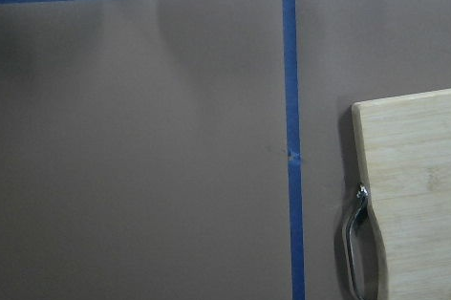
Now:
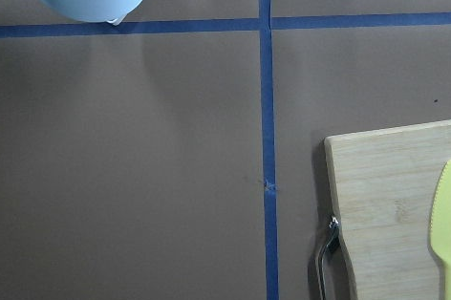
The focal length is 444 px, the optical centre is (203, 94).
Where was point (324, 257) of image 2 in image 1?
[352, 228]
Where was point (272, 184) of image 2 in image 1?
[297, 154]
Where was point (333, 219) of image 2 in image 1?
[362, 188]
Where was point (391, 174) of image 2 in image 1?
[423, 140]
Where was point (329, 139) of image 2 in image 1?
[357, 105]
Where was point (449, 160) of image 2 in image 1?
out of view
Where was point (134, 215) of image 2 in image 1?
[152, 188]
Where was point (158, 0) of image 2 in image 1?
out of view
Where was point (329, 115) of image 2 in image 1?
[356, 80]
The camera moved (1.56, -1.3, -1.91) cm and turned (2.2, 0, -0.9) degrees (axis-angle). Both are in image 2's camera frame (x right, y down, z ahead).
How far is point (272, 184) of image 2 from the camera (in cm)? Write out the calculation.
In image 1: (297, 154)
Lens distortion: small
Without the rotation = (297, 154) rotated by (-2.2, 0, 0.9) degrees = (296, 173)
Disparity in x = 296 − 272 = 24 px
Pixels from centre = 296 − 203 = 93 px
Depth = (focal length × move right − pixels from centre × move ahead) / disparity = (444 × 1.56 − 93 × (-1.91)) / 24 = (692.64 − (-177.63)) / 24 = 870.27 / 24 = 36.3 cm
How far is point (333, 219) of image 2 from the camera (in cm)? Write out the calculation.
In image 1: (362, 188)
Lens distortion: small
Without the rotation = (362, 188) rotated by (-2.2, 0, 0.9) degrees = (362, 208)
Disparity in x = 362 − 333 = 29 px
Pixels from centre = 362 − 203 = 159 px
Depth = (focal length × move right − pixels from centre × move ahead) / disparity = (444 × 1.56 − 159 × (-1.91)) / 29 = (692.64 − (-303.69)) / 29 = 996.33 / 29 = 34.4 cm
